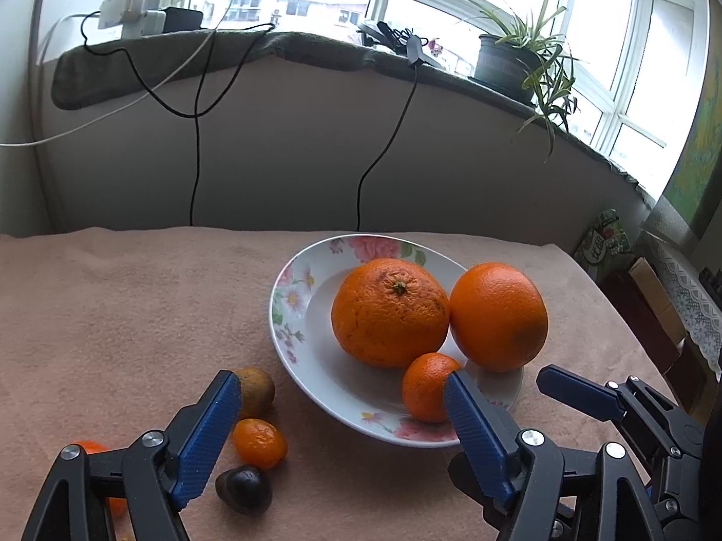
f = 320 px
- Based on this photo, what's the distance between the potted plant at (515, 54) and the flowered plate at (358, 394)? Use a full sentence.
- Taking depth into account, the potted plant at (515, 54) and the flowered plate at (358, 394) are 0.590 m apart.
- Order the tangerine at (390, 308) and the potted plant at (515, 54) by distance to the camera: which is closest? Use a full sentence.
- Between the tangerine at (390, 308) and the potted plant at (515, 54), the one more in the foreground is the tangerine.
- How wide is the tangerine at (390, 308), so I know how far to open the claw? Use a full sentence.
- The width across the tangerine at (390, 308) works out to 0.069 m.
